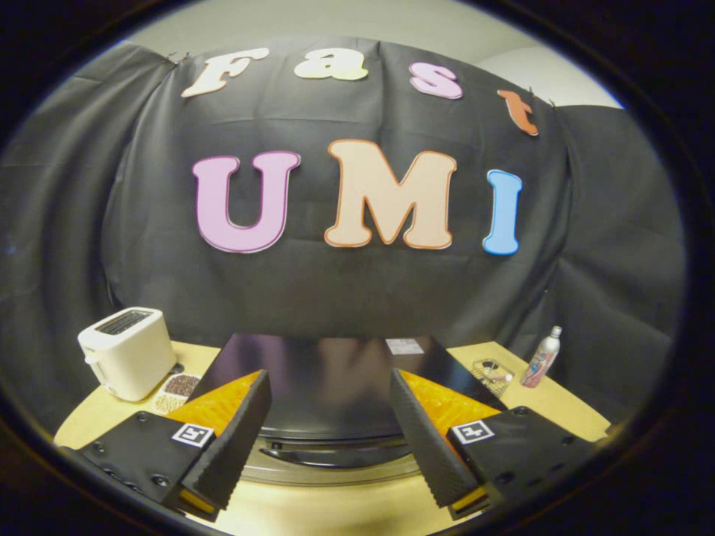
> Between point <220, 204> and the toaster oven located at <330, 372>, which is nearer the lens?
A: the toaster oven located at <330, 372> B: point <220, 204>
A
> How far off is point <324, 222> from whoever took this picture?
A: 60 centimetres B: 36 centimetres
A
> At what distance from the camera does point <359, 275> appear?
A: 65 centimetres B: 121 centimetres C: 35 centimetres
A
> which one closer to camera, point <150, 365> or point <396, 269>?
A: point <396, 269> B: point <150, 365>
B
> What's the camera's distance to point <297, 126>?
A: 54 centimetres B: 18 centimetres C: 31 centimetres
A
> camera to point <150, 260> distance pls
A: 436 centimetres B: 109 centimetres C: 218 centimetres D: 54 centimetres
D
